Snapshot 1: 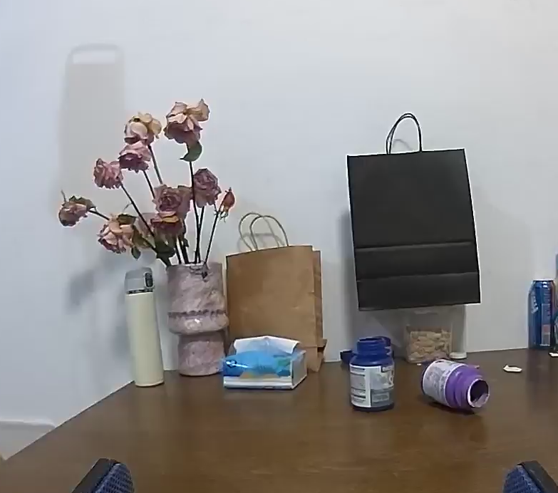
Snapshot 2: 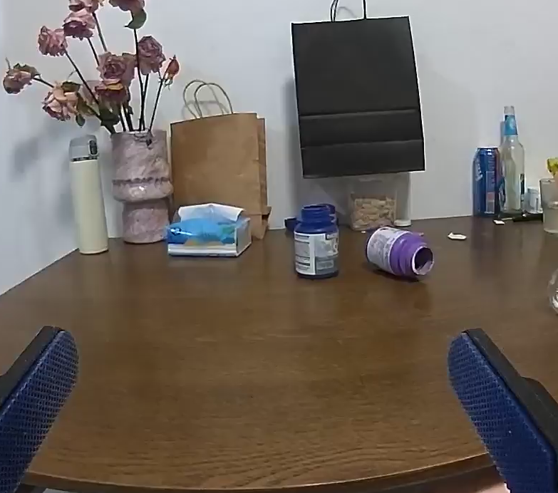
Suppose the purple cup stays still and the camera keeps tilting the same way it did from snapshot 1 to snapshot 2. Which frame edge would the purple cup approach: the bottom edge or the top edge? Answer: the top edge
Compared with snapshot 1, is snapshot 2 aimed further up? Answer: no
